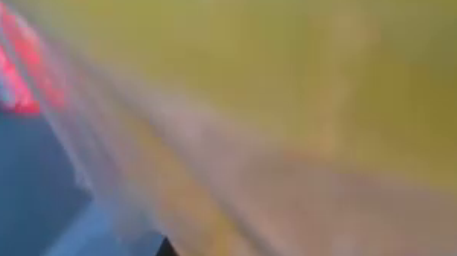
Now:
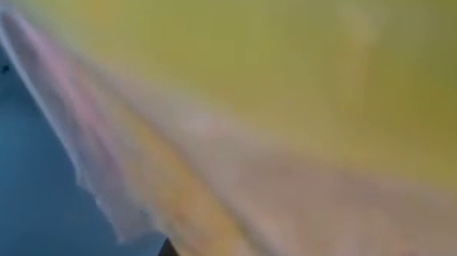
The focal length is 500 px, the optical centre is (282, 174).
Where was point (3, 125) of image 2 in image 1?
out of view
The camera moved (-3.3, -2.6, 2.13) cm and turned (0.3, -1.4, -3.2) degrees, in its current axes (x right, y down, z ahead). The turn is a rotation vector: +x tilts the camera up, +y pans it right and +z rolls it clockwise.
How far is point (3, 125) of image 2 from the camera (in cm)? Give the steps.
Same point in image 1: out of view, so can't triangulate
Estimated depth ≈ 30.6 cm
